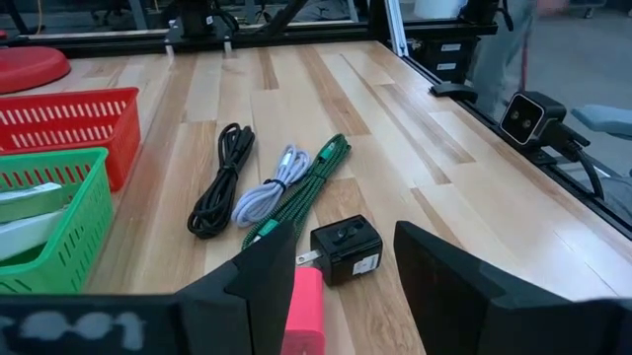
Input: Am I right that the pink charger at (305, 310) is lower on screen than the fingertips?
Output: yes
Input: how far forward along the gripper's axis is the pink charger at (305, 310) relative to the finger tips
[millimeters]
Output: 37
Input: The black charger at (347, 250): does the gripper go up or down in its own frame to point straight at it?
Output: down
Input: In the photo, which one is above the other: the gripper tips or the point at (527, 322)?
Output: the gripper tips
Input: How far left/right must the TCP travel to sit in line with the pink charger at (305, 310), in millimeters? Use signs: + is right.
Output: -17
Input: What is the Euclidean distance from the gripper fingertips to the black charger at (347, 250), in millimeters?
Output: 96
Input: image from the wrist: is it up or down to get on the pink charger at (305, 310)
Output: down
